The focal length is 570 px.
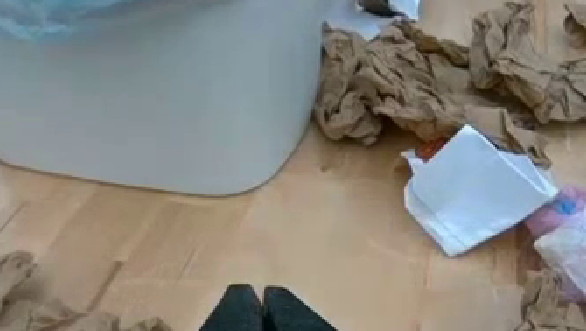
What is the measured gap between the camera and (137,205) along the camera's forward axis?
0.294 meters

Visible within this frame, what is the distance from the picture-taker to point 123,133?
0.282 metres

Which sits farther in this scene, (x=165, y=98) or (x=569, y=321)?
(x=165, y=98)

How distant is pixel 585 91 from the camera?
0.340 meters

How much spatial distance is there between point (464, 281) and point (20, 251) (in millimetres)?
209

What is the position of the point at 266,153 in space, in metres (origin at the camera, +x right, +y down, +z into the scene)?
(-0.014, -0.006, 0.297)

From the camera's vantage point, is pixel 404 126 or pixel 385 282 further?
pixel 404 126

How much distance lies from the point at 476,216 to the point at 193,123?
134mm

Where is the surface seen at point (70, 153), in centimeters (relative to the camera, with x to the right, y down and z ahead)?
(-12.3, -0.7, 30.3)

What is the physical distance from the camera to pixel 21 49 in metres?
0.258

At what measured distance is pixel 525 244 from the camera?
26.2cm

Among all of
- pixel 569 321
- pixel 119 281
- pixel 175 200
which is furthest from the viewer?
pixel 175 200

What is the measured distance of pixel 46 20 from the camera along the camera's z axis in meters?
0.217

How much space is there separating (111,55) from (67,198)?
97mm

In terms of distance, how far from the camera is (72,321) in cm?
21.6

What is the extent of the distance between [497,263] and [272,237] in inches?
3.87

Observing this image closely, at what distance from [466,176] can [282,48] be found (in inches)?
4.06

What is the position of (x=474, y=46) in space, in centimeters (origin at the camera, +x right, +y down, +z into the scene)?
(11.4, -7.5, 38.7)

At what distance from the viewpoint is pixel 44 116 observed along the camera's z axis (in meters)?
0.289

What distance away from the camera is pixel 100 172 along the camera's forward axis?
0.307 m

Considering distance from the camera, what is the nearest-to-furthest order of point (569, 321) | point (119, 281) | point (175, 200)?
point (569, 321)
point (119, 281)
point (175, 200)

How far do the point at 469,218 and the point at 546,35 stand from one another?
25.7 centimetres

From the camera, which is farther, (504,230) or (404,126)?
(404,126)
